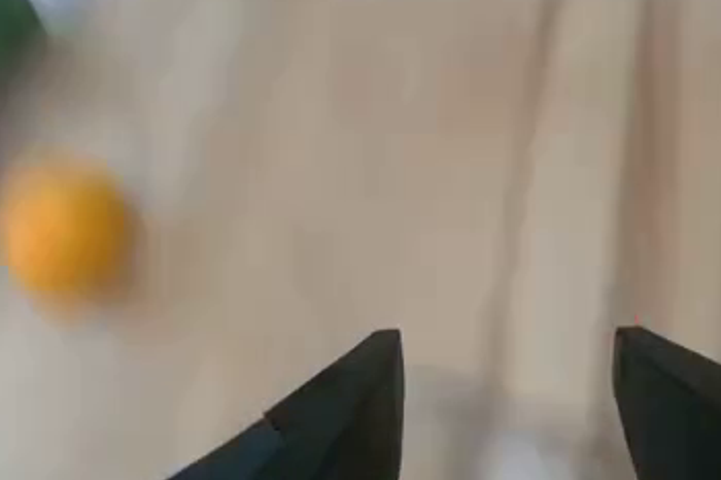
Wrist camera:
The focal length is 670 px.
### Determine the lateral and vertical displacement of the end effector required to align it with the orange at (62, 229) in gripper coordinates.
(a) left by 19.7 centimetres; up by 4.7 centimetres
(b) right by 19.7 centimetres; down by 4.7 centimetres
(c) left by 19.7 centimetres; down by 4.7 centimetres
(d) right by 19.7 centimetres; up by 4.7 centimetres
c

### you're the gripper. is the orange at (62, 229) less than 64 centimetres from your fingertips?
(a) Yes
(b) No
a

